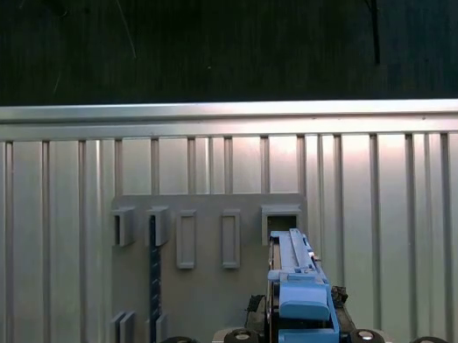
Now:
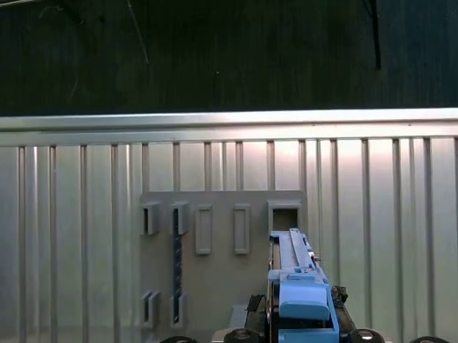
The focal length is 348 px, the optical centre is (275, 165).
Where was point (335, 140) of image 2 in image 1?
[339, 135]
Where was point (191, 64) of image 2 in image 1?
[181, 58]
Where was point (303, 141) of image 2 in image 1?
[302, 136]
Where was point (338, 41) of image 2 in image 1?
[335, 35]
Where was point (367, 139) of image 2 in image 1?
[376, 134]
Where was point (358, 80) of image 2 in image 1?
[356, 77]
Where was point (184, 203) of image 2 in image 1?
[163, 208]
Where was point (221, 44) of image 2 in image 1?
[212, 37]
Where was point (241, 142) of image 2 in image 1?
[230, 137]
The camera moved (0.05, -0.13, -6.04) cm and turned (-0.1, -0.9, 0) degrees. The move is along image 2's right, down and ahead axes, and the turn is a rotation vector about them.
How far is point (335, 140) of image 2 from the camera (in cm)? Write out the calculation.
Match in image 1: (339, 135)
Lens distortion: small
Corrected for the turn = (339, 135) rotated by (0.1, 0.9, 0) degrees = (345, 134)
Parallax in x = 345 - 335 = 10 px
Pixels from centre = 345 - 275 = 70 px
Depth = (focal length * move right - pixels from centre * move ahead) / parallax = (348 * 0.05 - 70 * (-6.04)) / 10 = (17.4 - (-422.8)) / 10 = 440.2 / 10 = 44.0 cm
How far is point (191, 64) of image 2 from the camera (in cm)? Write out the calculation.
Match in image 1: (181, 58)
Lens distortion: small
Corrected for the turn = (181, 58) rotated by (0.1, 0.9, 0) degrees = (187, 58)
Parallax in y = 58 - 64 = -6 px, too small to triangulate
Depth by eye ≈ 125.9 cm
